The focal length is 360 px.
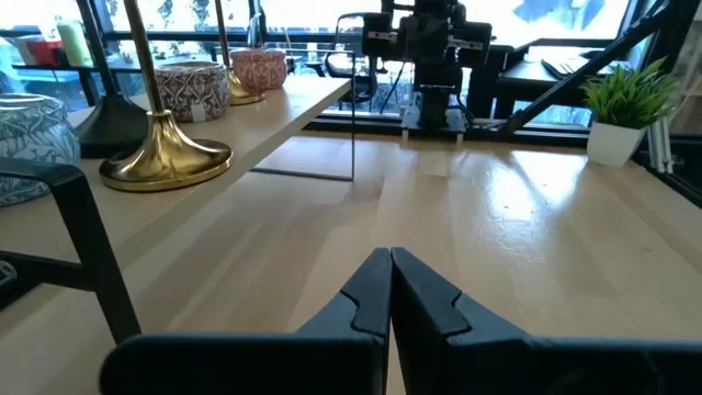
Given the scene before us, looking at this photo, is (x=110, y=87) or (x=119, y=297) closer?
(x=119, y=297)

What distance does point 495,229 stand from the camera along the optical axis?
16.70 inches

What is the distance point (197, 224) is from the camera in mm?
430

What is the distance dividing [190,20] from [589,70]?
2823 millimetres

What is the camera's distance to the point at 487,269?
14.14 inches

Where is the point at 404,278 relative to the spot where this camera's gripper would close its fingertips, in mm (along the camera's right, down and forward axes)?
(1, -1, -28)

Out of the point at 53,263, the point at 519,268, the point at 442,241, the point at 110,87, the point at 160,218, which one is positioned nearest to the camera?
the point at 53,263

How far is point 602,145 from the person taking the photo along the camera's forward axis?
23.45 inches

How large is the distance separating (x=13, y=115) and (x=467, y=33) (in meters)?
0.516

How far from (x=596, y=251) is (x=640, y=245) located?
6.1 cm

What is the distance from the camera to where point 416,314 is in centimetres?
7.2

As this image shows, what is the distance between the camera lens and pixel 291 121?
0.298 metres

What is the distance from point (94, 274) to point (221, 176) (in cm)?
8.1

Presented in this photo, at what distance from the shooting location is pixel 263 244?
39.5 centimetres

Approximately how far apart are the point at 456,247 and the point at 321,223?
0.160m

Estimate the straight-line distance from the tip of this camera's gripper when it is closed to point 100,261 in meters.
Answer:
0.107

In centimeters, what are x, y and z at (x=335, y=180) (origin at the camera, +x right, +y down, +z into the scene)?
(-3.0, -3.2, 54.5)

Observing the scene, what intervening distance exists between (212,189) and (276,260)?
19.3cm

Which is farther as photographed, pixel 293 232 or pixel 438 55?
pixel 438 55

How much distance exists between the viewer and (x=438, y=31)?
1.615ft

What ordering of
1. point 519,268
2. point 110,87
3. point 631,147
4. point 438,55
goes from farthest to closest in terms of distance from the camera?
point 631,147, point 438,55, point 519,268, point 110,87

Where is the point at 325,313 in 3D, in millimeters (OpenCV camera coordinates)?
(-5, 21, 65)

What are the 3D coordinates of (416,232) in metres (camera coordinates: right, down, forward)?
(0.073, 0.036, 0.418)

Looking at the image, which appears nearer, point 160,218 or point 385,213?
point 160,218

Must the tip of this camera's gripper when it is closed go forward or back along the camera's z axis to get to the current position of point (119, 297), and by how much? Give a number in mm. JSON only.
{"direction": "forward", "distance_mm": 28}

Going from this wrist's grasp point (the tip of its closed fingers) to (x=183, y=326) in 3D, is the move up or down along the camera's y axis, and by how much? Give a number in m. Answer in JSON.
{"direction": "down", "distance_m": 0.084}

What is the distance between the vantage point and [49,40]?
2.048 meters
